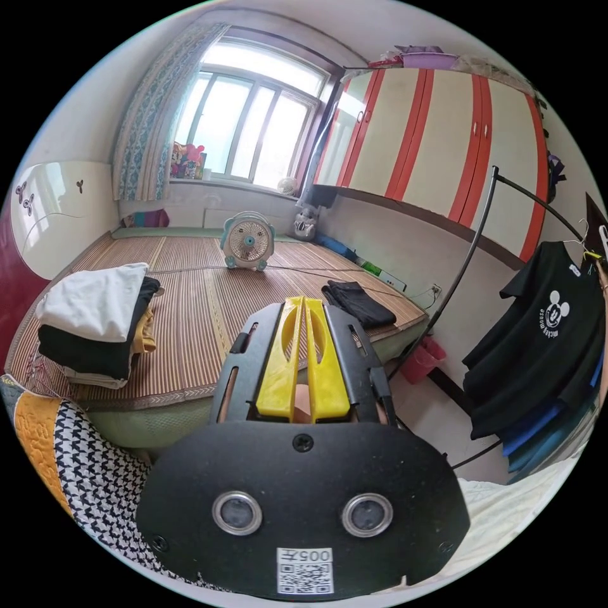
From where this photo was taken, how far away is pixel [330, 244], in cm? Measured from the camera, pixel [330, 244] is 218 cm away.
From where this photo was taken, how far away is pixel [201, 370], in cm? Measured from the camera, pixel [201, 370] is 47 cm away.
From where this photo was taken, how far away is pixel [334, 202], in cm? Measured from the camera, pixel [334, 202] is 226 cm away.
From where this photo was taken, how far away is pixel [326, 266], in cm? Measured from the camera, pixel [326, 266] is 158 cm away.
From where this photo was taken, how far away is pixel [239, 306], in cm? Measured from the camera, pixel [239, 306] is 78 cm away.
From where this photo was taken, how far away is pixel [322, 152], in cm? Measured from the camera, pixel [322, 152] is 161 cm away.
